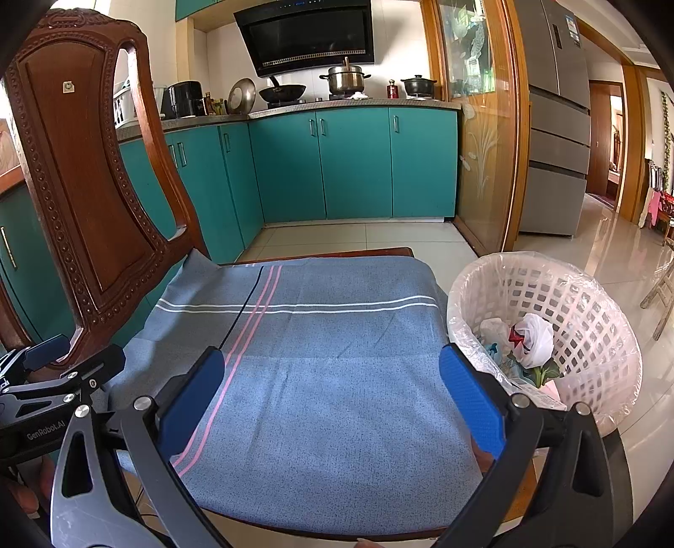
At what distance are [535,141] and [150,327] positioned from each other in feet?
6.057

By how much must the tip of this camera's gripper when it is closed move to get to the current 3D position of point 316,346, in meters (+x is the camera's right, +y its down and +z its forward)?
(-0.021, 0.046, 0.155)

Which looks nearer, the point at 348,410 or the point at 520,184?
the point at 348,410

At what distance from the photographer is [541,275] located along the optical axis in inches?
11.78

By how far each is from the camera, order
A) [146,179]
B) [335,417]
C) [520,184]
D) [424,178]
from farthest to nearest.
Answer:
[424,178] → [520,184] → [146,179] → [335,417]

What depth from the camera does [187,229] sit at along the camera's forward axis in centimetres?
41.5

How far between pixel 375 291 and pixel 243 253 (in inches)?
48.47

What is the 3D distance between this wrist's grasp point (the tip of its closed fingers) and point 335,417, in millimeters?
120

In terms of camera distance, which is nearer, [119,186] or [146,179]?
[119,186]

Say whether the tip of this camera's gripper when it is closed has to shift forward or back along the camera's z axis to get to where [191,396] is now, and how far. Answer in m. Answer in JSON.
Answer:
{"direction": "back", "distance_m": 0.054}

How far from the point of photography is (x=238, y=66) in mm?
1421

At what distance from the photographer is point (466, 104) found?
109.0cm

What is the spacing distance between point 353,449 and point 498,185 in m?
1.177

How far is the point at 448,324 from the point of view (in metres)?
0.225

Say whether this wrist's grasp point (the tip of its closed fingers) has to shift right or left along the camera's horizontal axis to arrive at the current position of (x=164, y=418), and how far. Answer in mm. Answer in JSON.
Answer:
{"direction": "left", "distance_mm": 52}

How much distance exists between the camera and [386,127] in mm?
1286

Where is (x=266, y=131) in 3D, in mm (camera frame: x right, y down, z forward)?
(-397, -847, 1342)

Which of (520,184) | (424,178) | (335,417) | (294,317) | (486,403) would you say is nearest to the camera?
(486,403)

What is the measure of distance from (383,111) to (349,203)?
24.09 inches

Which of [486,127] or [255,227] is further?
[255,227]

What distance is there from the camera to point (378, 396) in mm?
220

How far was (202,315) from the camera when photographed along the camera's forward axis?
35.2 cm

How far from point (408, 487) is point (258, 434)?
0.452ft

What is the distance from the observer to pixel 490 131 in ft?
3.008

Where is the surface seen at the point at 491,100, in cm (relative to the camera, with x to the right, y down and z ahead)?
(72.9, -80.2, 82.8)

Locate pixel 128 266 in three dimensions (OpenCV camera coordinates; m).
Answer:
(-0.288, -0.010, 0.281)

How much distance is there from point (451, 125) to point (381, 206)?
68.8 cm
